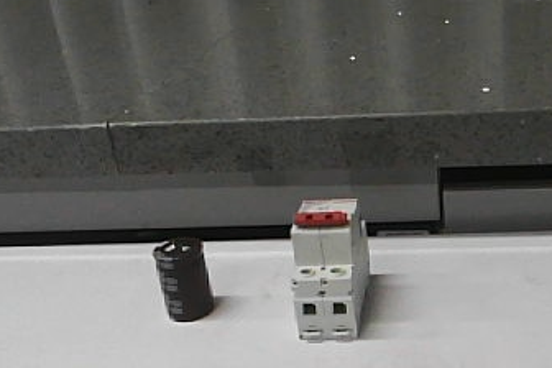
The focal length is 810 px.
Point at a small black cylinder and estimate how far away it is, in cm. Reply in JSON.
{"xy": [178, 258], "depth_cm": 48.8}
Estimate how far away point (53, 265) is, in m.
0.593
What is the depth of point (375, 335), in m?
0.478
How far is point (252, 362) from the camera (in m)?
0.463
